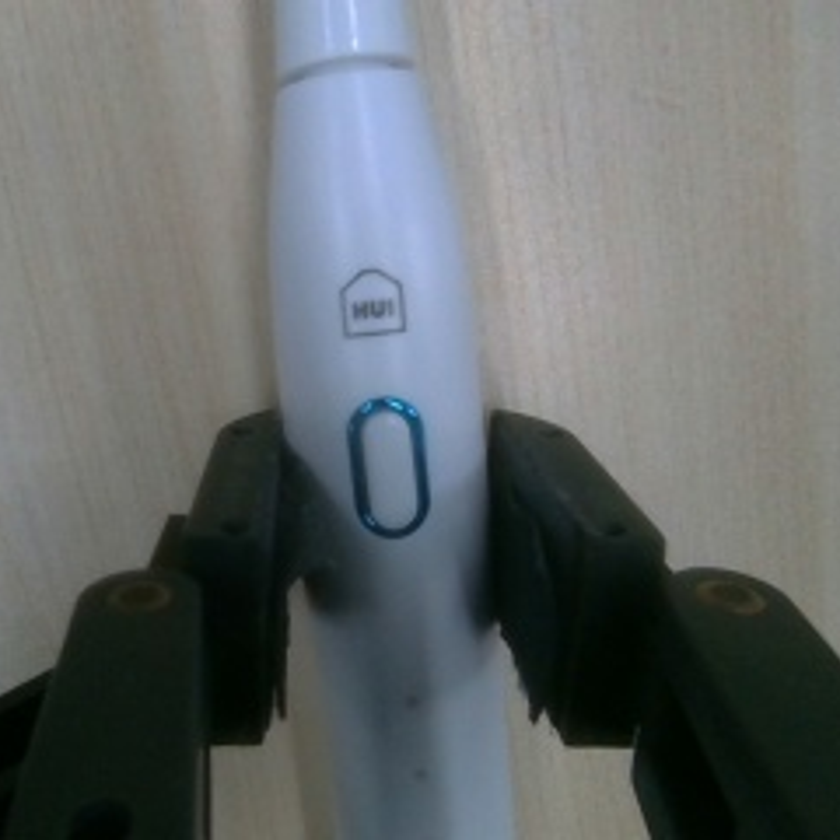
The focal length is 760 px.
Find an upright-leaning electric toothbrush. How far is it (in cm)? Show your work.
Position in the image: (376, 344)
Edge pixels: (286, 428), (482, 412)
Size in the image = √((482 − 286)² + (428 − 412)²) = 197 px
True size ≈ 2.3 cm
Distance from the camera = focal length × true size / size in the image = 760 × 2.3 / 197 = 8.9 cm
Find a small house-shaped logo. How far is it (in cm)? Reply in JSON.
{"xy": [372, 295], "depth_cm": 8.3}
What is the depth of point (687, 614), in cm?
6.7
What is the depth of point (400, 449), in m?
0.085
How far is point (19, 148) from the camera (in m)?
0.112
